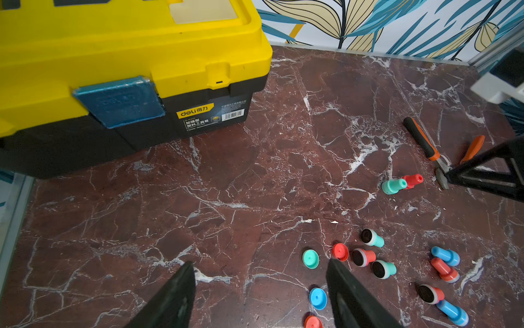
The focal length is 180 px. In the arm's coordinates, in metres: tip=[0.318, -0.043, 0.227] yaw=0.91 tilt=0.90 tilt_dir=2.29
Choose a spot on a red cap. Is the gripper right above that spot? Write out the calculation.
Red cap: at (341, 252)
Spot straight below the gripper: (231, 254)
Offset right in the image ≈ 0.188 m
Offset up in the image ≈ 0.001 m
Image right, in the arm's axes = (cos(yaw), sin(yaw)) = (cos(0.91), sin(0.91)) = (0.614, 0.790)
Image up, in the arm's axes = (-sin(yaw), cos(yaw)) = (-0.790, 0.614)
Move = offset right * image right + offset up * image up = 0.188 * (0.614, 0.790) + 0.001 * (-0.790, 0.614) = (0.115, 0.149) m
Goal = tip + move = (0.318, -0.043) + (0.115, 0.149) = (0.433, 0.106) m
Length of the move = sqrt(0.115^2 + 0.149^2) = 0.188 m
Lined up (within 0.02 m)? 0.188 >= 0.02, so no
